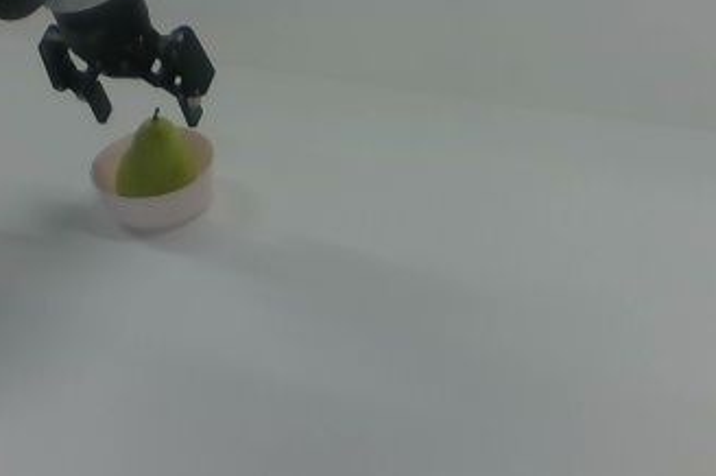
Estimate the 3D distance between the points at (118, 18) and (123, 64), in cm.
5.8
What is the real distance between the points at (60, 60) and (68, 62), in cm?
2.3
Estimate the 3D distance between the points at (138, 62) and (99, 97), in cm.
9.1
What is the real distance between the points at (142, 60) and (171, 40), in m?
0.035
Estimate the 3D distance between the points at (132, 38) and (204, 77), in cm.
7.8
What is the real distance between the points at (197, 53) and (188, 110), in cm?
6.2
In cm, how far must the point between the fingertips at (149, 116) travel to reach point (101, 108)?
4.5
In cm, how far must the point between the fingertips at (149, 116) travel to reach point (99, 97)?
4.9
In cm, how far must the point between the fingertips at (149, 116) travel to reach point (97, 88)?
5.4
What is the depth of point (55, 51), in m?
1.159
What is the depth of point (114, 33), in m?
1.089
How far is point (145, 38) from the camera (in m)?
1.114
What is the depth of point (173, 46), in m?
1.104
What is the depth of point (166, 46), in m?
1.118
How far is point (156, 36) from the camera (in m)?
1.125
